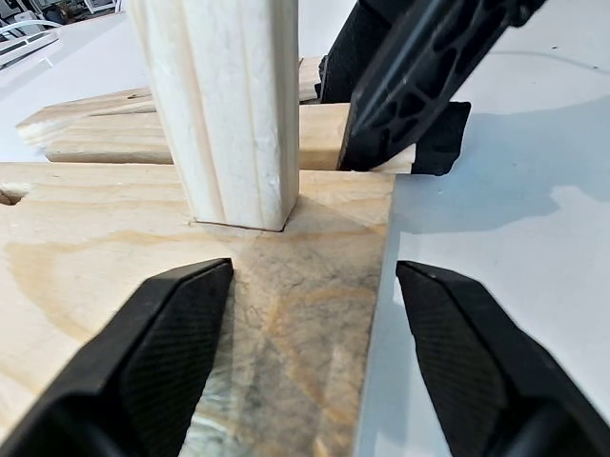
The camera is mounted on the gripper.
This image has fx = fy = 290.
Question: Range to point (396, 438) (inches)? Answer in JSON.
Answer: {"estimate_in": 3.7}

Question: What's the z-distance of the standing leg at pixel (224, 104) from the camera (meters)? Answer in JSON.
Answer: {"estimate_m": 0.082}

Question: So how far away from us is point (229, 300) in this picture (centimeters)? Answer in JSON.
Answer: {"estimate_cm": 9.3}

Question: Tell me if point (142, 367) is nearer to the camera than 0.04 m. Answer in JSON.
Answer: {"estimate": false}

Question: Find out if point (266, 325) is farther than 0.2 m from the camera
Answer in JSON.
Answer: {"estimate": false}

